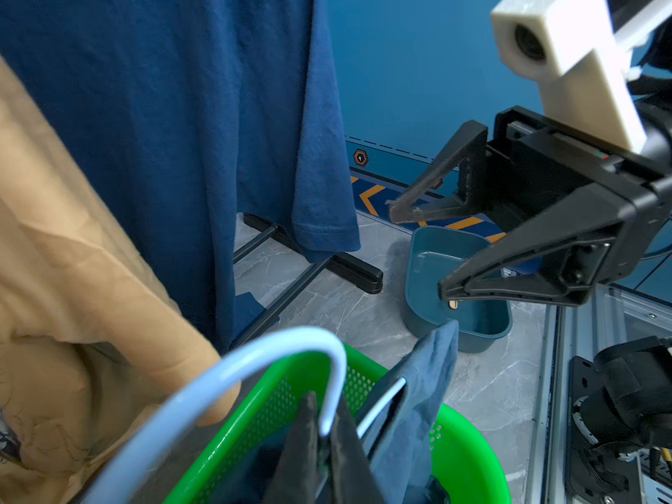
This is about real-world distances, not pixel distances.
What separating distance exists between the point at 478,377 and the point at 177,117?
0.507 meters

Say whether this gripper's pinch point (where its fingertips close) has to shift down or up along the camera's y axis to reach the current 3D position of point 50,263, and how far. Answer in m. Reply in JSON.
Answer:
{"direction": "up", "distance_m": 0.045}

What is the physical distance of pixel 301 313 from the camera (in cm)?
52.2

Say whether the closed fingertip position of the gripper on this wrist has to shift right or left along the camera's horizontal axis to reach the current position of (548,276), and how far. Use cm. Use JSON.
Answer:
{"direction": "right", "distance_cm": 12.1}

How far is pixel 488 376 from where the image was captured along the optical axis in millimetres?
454

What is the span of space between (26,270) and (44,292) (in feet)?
0.044

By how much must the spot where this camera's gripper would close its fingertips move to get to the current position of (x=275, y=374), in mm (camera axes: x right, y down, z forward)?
(-71, 90, 247)

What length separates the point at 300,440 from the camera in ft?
0.227

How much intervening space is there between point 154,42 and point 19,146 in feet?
0.521

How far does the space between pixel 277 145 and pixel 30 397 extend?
26.0 cm

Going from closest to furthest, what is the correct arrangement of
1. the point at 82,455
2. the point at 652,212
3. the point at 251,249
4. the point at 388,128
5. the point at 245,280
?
the point at 652,212
the point at 82,455
the point at 245,280
the point at 251,249
the point at 388,128

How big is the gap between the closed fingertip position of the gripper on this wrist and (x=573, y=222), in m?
0.131

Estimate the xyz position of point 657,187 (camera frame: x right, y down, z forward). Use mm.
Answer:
(140, -26, 128)

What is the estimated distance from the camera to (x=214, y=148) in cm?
22.1

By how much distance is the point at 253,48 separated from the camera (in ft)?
0.639

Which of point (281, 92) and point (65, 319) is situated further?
point (281, 92)

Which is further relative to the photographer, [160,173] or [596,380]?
[596,380]

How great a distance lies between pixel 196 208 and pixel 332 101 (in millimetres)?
167

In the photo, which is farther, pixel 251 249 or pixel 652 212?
pixel 251 249

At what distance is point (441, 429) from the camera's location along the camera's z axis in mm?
320

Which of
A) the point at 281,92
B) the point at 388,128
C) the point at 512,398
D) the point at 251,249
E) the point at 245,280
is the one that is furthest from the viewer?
the point at 388,128

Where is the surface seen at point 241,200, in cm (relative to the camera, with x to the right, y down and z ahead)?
(-9.5, -4.8, 27.7)

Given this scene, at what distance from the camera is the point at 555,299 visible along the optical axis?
0.161 meters

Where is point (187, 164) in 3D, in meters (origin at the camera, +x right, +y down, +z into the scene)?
(-0.134, -0.074, 0.247)

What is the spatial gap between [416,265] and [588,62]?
511 millimetres

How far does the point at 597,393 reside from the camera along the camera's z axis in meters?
0.383

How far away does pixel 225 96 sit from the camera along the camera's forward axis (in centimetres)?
20.3
